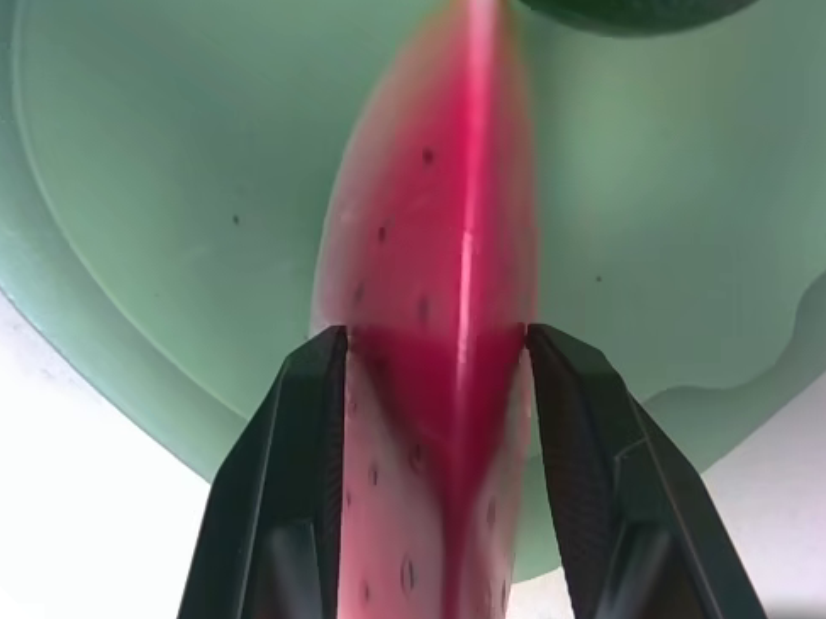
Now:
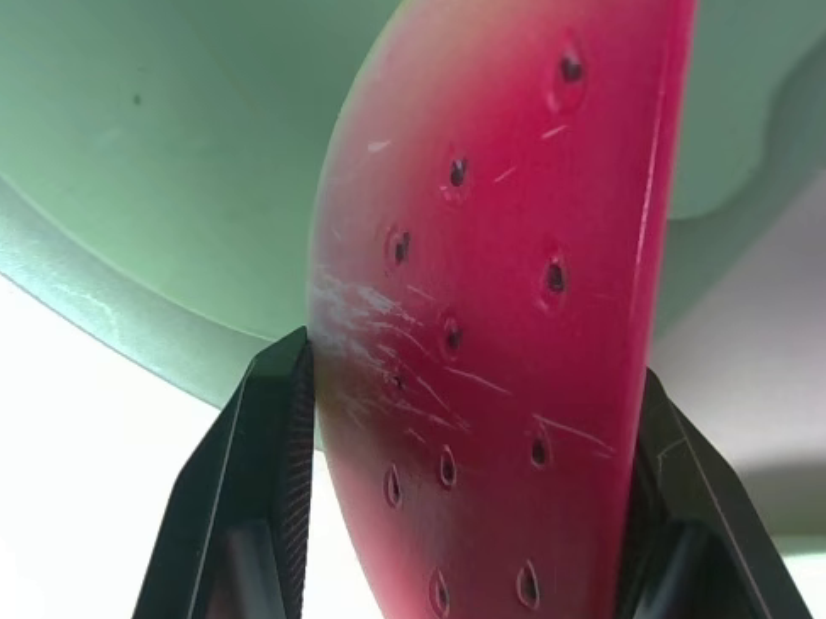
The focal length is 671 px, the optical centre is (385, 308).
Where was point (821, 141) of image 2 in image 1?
out of view
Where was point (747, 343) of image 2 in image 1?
[753, 504]
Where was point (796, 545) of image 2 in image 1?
out of view
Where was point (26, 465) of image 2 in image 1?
[49, 543]
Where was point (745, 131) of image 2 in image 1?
[776, 318]
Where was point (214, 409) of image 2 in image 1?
hidden
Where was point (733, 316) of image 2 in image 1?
[744, 478]
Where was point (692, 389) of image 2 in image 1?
hidden
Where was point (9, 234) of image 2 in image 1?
[80, 323]
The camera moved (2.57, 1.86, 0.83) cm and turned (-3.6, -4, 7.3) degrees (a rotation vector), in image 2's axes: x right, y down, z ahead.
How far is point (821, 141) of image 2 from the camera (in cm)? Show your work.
Same point in image 1: out of view, so can't triangulate
Depth: about 14.6 cm
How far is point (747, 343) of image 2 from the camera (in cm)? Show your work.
Same point in image 1: (753, 504)
Lens distortion: small
Corrected for the turn = (753, 504) rotated by (3.6, 4, -7.3) degrees = (831, 414)
Shift in x = 831 - 747 = 84 px
Pixels from centre = 831 - 385 = 446 px
Depth = (focal length * move right - pixels from centre * move ahead) / shift = (671 * 2.57 - 446 * 0.83) / 84 = (1724.47 - 370.18) / 84 = 1354.29 / 84 = 16.1 cm
